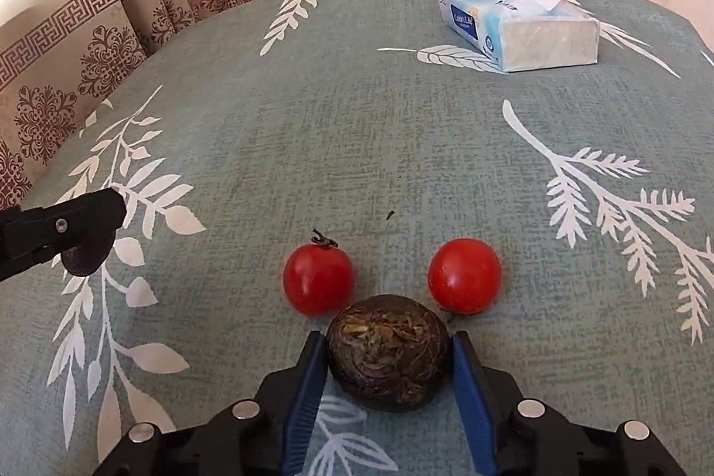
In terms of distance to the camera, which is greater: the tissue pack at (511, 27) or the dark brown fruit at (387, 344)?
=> The tissue pack lies farther out.
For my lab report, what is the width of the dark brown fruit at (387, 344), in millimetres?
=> Best guess: 38 millimetres.
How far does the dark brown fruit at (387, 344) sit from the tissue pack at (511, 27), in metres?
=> The distance is about 0.214 metres.
